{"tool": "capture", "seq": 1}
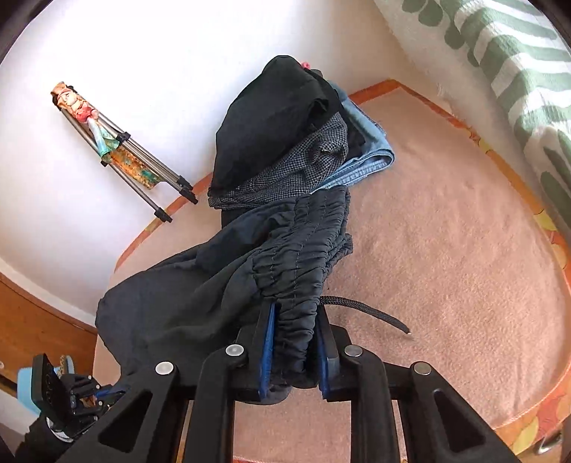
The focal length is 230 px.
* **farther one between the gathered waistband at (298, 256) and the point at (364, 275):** the point at (364, 275)
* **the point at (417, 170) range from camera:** 24.4 centimeters
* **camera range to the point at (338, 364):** 6.7 centimeters
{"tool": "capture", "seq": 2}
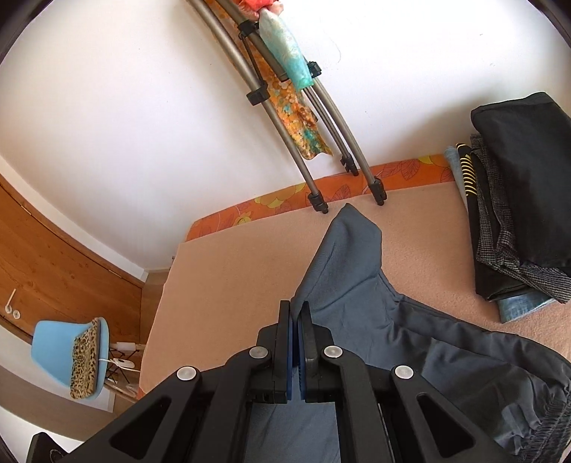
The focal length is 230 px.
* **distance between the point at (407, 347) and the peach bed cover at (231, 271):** 38.8 centimeters
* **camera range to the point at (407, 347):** 21.1 centimeters
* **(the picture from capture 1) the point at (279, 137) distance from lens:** 21.5 centimeters
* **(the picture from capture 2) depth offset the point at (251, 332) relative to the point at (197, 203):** -31.0 centimeters
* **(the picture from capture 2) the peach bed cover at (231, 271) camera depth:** 49.7 centimeters
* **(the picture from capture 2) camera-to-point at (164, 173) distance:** 58.0 centimeters
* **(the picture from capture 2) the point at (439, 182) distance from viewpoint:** 32.5 centimeters
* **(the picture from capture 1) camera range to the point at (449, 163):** 22.2 centimeters
